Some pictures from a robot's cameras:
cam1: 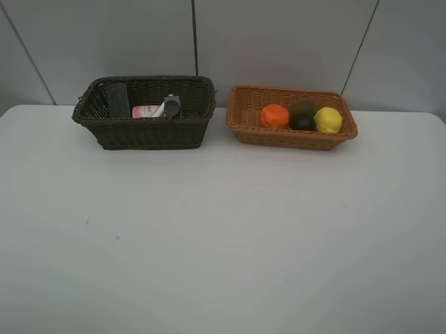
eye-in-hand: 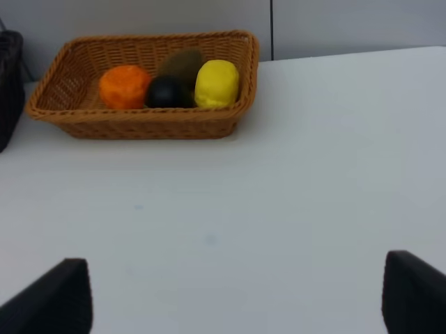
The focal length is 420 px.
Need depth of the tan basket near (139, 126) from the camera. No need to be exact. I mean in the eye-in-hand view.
536 millimeters
